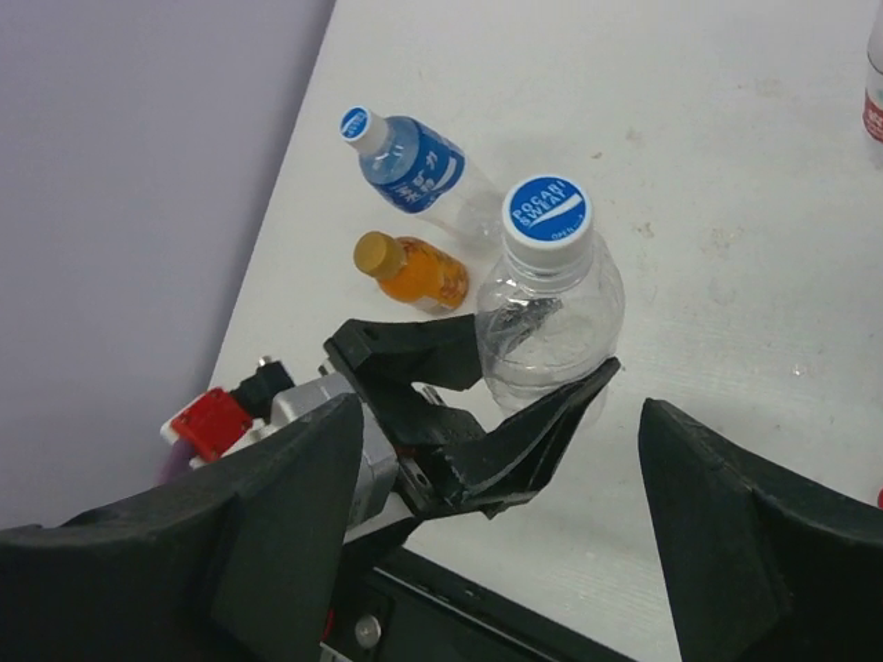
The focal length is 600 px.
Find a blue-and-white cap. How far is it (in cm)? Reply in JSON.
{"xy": [549, 235], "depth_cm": 18.5}
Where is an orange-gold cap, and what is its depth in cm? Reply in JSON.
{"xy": [378, 255], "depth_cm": 52.7}
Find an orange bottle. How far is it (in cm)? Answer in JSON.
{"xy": [418, 275], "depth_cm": 55.7}
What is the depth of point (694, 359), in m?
0.499
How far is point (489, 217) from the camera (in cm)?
60.0
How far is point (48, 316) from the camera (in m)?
0.618
